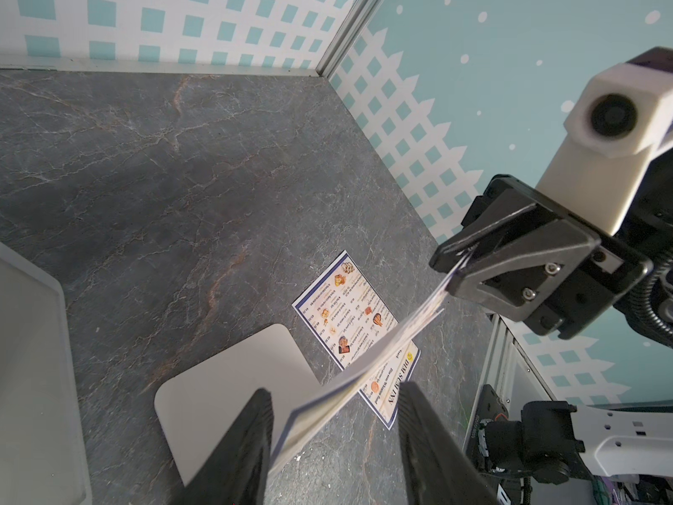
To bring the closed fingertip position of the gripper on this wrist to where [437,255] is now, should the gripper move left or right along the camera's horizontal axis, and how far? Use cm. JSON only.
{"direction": "right", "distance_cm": 6.4}

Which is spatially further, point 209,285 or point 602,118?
point 209,285

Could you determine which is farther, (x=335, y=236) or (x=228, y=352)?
(x=335, y=236)

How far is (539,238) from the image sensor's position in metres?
0.158

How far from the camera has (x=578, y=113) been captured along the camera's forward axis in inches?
6.08

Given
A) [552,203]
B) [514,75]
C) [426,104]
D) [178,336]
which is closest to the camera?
[552,203]

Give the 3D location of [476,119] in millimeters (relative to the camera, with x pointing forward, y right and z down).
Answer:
(588, 293, -261)

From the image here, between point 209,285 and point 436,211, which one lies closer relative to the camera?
point 209,285

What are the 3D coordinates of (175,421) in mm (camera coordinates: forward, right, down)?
(256, -146, 142)

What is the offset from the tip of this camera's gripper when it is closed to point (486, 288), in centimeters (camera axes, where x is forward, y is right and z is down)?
(6.6, 8.6, -2.9)

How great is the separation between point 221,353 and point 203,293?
65mm

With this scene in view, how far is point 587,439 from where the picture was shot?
0.386 meters

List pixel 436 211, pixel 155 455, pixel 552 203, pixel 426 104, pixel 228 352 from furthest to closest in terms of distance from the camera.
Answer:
pixel 436 211 > pixel 426 104 > pixel 228 352 > pixel 155 455 > pixel 552 203

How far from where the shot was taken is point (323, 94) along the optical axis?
2.140 ft

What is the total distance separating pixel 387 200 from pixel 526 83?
1.056 ft

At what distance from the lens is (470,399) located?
52.6cm

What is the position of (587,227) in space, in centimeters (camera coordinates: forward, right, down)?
(16.0, 14.1, -1.3)

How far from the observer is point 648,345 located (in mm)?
573

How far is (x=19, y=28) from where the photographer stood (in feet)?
0.971

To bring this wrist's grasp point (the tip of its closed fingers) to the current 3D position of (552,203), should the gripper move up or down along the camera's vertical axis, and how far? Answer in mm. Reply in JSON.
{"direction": "up", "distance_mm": 77}

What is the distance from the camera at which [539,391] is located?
0.693 metres

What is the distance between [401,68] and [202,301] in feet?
2.033

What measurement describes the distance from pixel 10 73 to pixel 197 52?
250mm

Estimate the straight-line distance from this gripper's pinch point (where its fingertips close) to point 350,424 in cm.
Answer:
30.8

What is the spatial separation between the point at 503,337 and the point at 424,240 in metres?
0.299

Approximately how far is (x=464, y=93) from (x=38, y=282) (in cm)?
70.7

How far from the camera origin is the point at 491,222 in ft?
0.557
